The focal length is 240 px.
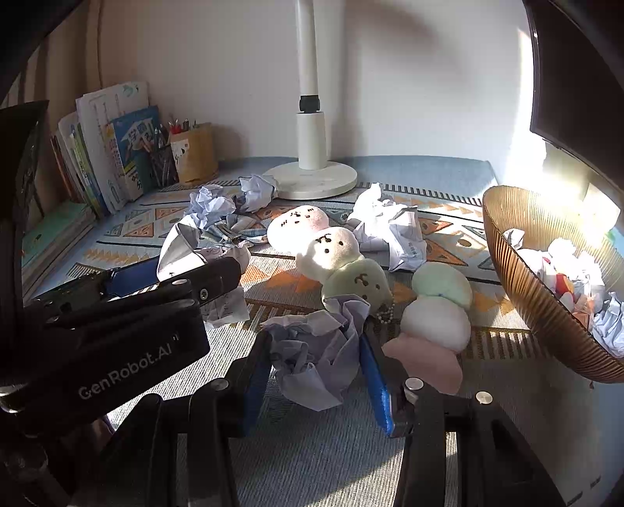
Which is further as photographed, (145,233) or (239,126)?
(239,126)

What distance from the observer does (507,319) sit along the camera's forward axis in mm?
159

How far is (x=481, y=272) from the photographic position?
204 mm

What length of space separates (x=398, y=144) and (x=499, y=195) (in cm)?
24.4

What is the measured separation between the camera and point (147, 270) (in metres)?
0.135

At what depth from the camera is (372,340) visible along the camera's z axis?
0.103 m

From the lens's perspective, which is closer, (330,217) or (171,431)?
(171,431)

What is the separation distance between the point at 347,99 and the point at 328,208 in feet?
0.777

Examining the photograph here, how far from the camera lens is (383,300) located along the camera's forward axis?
0.545 ft

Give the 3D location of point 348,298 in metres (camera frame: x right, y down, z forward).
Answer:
(0.018, 0.011, 0.126)

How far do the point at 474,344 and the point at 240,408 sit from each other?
0.544 feet

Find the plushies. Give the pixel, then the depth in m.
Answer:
[335, 257], 0.172 m

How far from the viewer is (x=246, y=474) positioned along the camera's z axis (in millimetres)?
95

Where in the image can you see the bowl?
(522,288)

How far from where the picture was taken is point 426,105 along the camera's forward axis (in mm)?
312

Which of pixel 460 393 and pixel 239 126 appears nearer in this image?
pixel 460 393

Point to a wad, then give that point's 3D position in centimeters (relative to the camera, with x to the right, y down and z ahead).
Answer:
(316, 351), at (0.1, 3.5, 10.8)

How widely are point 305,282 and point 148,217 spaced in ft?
1.091

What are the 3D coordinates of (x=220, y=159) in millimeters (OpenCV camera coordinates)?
(-218, -270, 478)

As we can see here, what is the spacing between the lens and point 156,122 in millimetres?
401
